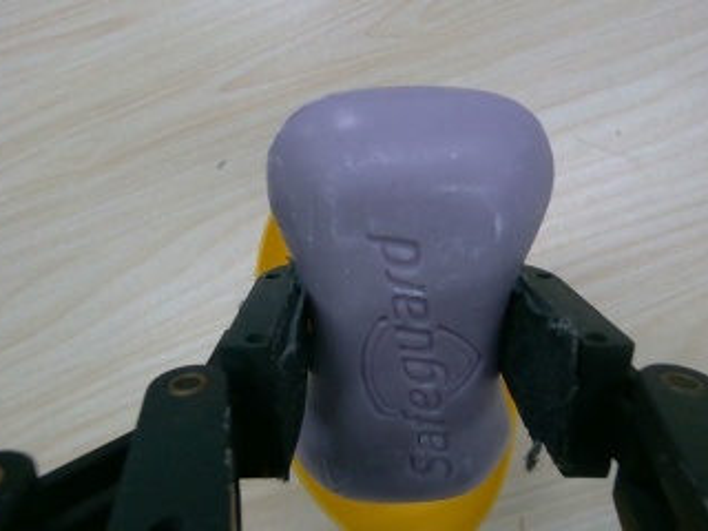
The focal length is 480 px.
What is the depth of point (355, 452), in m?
0.09
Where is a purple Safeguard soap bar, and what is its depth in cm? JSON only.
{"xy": [412, 169], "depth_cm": 7.5}
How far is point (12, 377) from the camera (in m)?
0.21
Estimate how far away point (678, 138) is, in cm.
19.9
